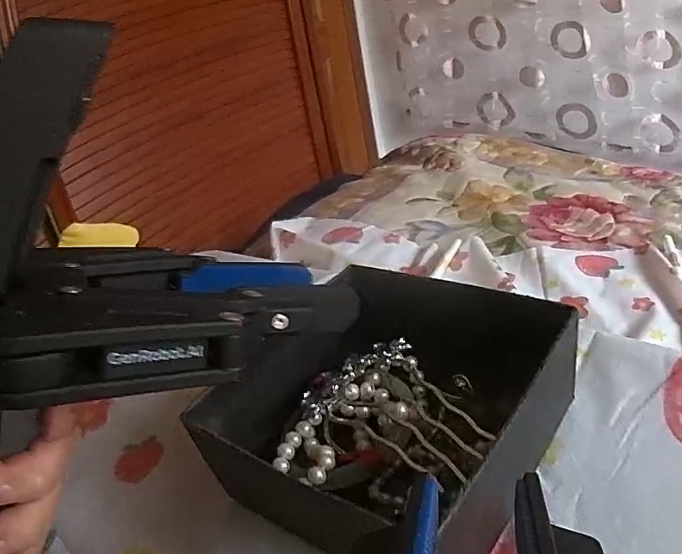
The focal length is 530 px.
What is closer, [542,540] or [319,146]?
[542,540]

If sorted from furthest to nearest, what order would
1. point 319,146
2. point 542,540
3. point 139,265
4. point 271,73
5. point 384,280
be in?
point 319,146 > point 271,73 > point 384,280 > point 139,265 > point 542,540

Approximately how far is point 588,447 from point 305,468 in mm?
130

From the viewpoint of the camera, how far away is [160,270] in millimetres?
222

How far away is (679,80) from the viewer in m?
1.49

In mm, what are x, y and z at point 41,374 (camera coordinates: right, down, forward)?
(-78, 21, 119)

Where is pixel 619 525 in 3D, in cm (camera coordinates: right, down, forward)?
(10.8, 9.8, 17.2)

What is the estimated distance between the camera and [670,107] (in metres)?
1.55

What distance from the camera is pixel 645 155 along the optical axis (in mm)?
1702

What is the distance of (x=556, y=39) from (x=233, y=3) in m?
1.22

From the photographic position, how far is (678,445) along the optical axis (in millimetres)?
195

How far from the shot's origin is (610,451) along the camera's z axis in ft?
0.67

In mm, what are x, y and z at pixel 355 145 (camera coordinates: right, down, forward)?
(44, -574, 2281)

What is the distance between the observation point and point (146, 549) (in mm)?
228

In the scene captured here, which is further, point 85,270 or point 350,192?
point 350,192

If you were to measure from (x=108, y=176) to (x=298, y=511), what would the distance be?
2.914ft

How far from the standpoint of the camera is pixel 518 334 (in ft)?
0.75

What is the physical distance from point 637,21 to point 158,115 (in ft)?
5.04

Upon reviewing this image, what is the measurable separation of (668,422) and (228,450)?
19.7cm

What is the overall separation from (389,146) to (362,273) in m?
2.19

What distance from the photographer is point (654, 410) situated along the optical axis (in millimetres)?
216

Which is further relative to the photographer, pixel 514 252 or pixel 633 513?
pixel 514 252

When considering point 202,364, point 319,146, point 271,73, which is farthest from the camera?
point 319,146
